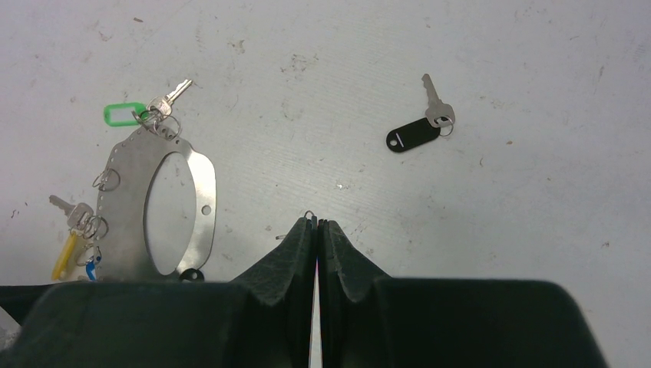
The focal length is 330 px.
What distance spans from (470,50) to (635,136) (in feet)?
0.492

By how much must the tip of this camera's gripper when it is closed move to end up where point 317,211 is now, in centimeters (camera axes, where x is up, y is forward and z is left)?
(-0.6, 14.3, 0.2)

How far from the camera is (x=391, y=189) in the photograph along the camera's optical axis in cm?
28.7

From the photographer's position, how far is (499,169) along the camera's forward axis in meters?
0.278

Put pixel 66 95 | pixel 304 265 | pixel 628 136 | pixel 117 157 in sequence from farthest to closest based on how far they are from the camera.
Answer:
pixel 66 95
pixel 117 157
pixel 628 136
pixel 304 265

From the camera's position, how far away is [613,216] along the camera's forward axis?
259 millimetres

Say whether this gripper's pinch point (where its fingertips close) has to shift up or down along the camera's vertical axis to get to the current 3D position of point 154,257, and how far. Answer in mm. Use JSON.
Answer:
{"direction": "down", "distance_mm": 50}

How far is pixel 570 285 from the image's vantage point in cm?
25.5

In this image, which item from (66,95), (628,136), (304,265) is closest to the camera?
(304,265)

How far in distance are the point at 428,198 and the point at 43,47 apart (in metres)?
0.445

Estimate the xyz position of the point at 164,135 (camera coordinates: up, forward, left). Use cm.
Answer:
(4.8, 32.7, 15.6)

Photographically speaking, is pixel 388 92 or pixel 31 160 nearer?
pixel 388 92

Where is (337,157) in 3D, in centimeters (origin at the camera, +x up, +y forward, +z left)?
(2.3, 29.9, -1.3)

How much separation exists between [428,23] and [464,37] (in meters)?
0.036

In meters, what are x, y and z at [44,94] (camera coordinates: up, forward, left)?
(0.097, 0.357, 0.303)

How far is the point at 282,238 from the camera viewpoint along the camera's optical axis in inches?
11.48

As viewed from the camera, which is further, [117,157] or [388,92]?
[117,157]

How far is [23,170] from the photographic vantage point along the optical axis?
0.342 meters

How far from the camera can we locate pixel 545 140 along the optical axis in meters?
0.278

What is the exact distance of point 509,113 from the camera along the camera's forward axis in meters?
0.286

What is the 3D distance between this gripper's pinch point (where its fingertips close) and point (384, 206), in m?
0.147

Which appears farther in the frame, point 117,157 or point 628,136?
point 117,157

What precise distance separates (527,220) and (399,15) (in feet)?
0.715

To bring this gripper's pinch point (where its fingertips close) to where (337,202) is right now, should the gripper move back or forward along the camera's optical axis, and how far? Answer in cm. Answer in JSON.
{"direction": "forward", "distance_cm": 14.2}

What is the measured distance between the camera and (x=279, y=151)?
0.308 meters

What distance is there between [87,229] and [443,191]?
333mm

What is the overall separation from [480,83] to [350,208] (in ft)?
0.528
